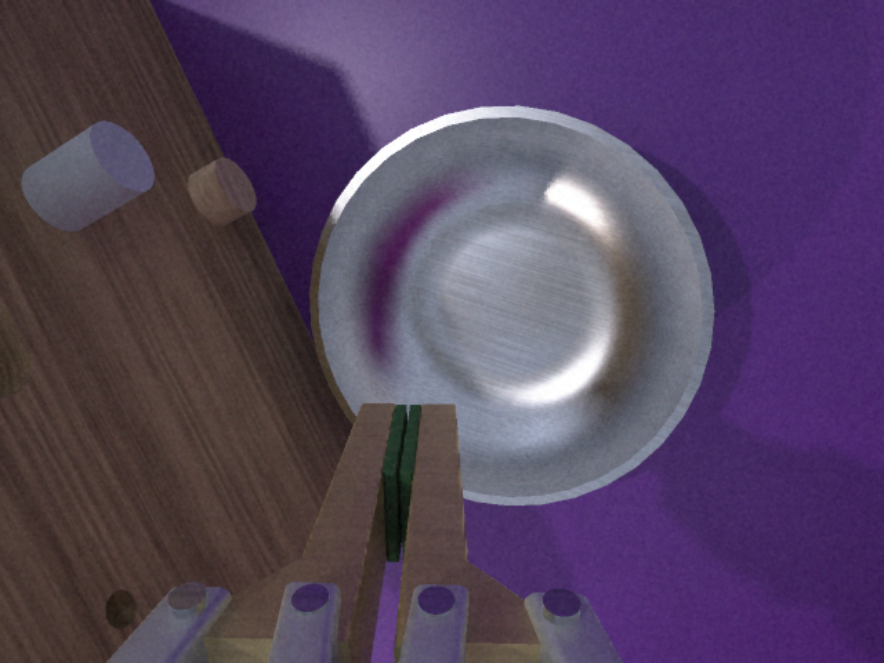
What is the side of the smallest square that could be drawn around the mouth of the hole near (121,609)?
0.8 cm
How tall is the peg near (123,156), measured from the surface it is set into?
2.3 cm
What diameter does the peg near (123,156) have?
1.8 cm
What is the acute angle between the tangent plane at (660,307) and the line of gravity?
42°
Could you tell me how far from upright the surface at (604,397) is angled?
50°
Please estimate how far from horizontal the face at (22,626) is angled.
90°
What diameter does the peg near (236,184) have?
2.0 cm
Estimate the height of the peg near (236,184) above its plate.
1.2 cm
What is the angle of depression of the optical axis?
71°
